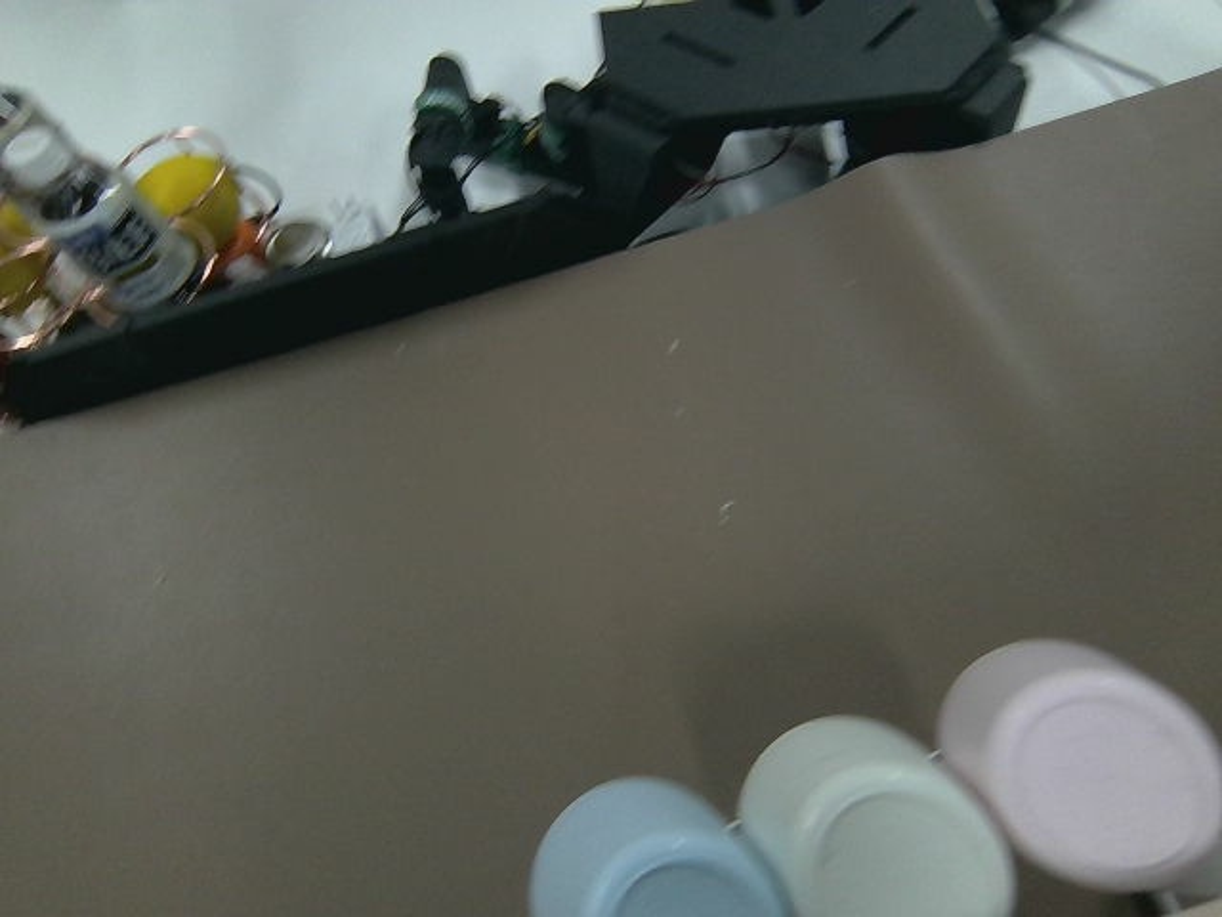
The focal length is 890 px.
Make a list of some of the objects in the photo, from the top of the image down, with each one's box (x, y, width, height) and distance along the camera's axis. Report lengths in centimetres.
- small glass bottle: [0, 124, 200, 187], 50.2 cm
- black plastic tray: [4, 191, 626, 233], 52.1 cm
- pink cup: [938, 640, 284, 252], 23.0 cm

